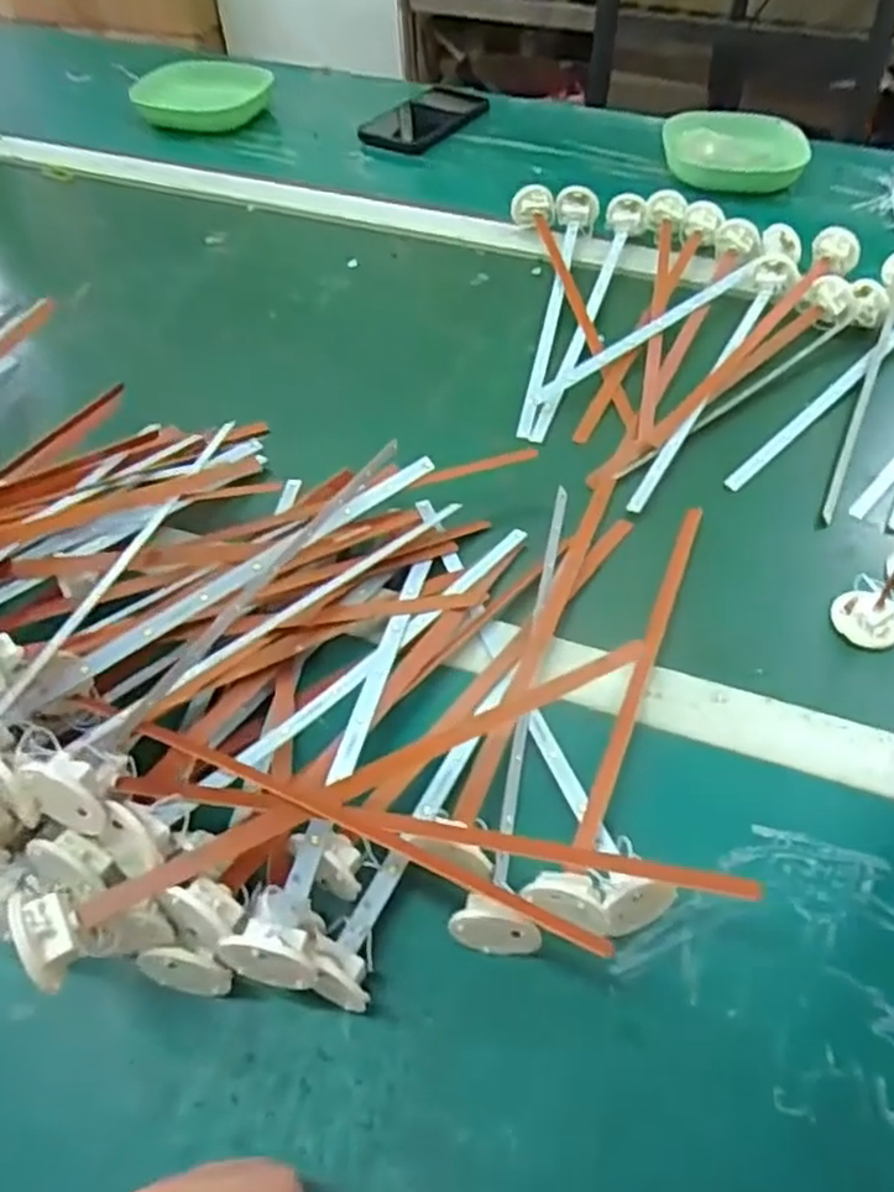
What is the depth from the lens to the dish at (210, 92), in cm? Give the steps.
Edges: (128, 95), (271, 95)
Physical size parallel to the image plane ≈ 15.7 cm
Apparent size = 271 − 128 = 143 px
Focal length ≈ 810 px
Depth = focal length × physical size ÷ apparent size = 810 × 15.7 ÷ 143 = 88.9 cm
